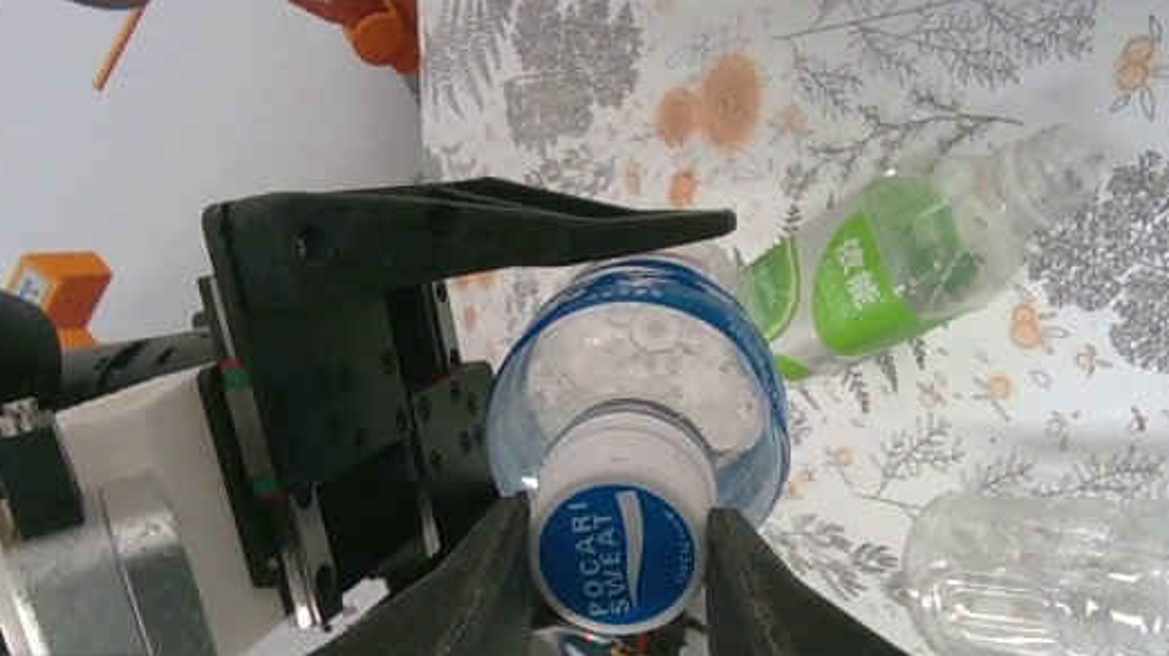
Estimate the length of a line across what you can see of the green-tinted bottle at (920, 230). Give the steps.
Real span ≈ 5.9 cm
Endpoints: (891, 172), (962, 314)
Span in the image = √((962 − 891)² + (314 − 172)²) = 159 px
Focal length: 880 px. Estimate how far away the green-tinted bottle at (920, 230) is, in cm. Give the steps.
Depth = focal length × real span / span in the image = 880 × 5.9 / 159 = 32.7 cm
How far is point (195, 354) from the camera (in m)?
0.217
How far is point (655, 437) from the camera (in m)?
0.145
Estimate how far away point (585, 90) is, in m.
0.542
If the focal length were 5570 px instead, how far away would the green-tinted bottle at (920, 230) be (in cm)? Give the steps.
Depth = focal length × real span / span in the image = 5570 × 5.9 / 159 = 206.7 cm
